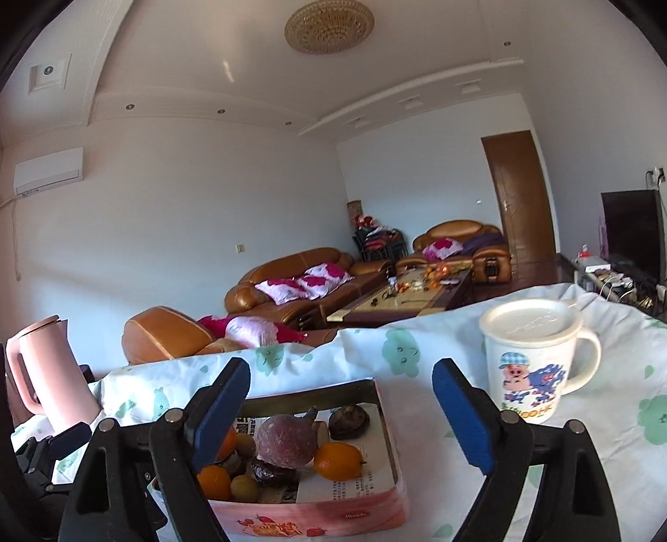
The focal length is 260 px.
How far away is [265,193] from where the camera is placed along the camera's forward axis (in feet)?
10.916

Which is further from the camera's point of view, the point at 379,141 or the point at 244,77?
the point at 379,141

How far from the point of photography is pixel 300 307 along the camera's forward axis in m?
2.270

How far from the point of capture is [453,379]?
9.0 cm

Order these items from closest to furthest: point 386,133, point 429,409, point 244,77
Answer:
point 429,409 < point 244,77 < point 386,133

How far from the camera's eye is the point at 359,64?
7.786ft

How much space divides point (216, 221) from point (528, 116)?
4.811 m

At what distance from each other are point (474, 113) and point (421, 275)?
3.242 metres

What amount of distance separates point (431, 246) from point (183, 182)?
321.1cm

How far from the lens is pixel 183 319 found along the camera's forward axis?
1.229m

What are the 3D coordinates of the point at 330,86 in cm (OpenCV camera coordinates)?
(-5.1, -237.0, 277.3)

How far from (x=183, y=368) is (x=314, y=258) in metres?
3.195

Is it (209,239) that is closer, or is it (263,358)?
(263,358)

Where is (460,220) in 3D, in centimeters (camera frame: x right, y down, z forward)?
(190.5, -78.1, 362.0)

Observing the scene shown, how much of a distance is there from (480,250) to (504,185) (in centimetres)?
147.7

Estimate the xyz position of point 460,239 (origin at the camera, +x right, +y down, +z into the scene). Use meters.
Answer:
(1.836, -0.474, 3.500)

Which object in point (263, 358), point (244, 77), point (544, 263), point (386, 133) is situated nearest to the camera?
point (263, 358)

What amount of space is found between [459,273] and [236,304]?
2.124 metres

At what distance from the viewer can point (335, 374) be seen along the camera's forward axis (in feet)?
0.960

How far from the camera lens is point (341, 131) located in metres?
4.162

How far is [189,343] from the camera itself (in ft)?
3.653

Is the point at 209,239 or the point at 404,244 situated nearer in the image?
the point at 209,239

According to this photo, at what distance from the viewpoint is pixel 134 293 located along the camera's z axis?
1.892 metres
